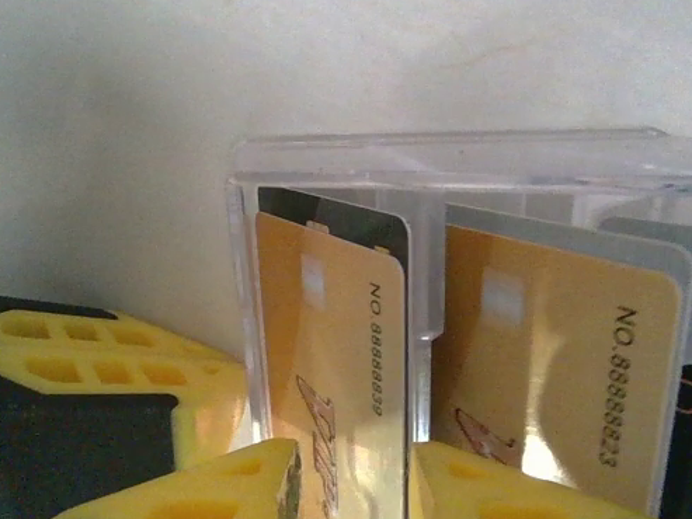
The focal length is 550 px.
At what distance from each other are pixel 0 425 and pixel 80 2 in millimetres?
97

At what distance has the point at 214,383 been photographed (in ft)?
0.411

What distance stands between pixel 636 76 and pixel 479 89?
3.1 cm

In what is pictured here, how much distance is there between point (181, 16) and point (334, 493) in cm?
11.0

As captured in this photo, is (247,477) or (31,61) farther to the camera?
(31,61)

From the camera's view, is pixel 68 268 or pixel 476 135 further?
pixel 68 268

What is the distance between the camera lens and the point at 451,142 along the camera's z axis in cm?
12.3

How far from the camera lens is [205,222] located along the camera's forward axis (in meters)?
0.139

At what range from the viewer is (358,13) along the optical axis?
11.9 centimetres

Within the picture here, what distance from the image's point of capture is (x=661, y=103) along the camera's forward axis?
0.113 m

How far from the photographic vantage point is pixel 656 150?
0.115 m

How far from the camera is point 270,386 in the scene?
0.435ft

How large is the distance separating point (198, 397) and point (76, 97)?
80mm

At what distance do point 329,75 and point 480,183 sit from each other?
0.136 ft

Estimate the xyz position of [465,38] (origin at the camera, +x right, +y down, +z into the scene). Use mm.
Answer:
(25, -47, 116)

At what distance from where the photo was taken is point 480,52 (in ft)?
0.382

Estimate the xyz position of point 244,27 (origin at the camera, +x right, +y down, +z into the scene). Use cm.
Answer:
(-2.3, -5.2, 12.4)

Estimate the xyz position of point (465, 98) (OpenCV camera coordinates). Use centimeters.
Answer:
(2.6, -3.5, 12.0)

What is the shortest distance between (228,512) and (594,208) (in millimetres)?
93

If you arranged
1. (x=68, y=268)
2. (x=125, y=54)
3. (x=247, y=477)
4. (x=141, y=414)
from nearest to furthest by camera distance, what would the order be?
(x=247, y=477) < (x=141, y=414) < (x=125, y=54) < (x=68, y=268)

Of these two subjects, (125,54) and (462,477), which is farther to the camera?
(125,54)

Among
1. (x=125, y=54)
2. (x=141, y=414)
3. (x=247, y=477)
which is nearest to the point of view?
(x=247, y=477)

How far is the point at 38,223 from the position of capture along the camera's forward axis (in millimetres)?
148
